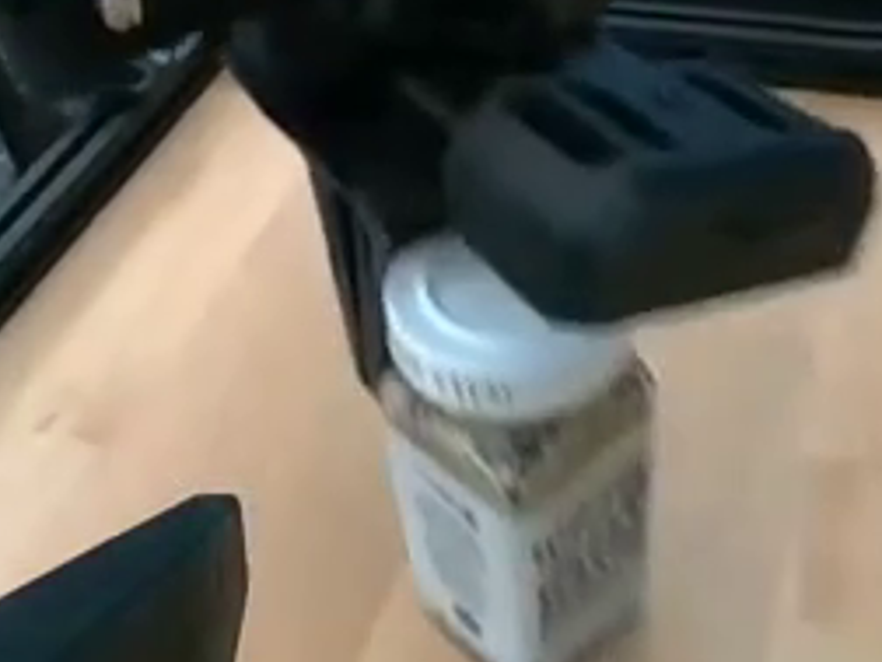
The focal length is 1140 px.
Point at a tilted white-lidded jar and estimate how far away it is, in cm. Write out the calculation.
Position in the image: (519, 502)
Edge pixels: (390, 463), (649, 473)
Size in pixels = sqrt((649 - 390)^2 + (473 - 463)^2) = 259 px
Physical size: about 5.3 cm
Depth = focal length * physical size / size in pixels = 1140 * 5.3 / 259 = 23.3 cm
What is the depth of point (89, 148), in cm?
40.3
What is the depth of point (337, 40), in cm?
18.9
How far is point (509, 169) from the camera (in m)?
0.149
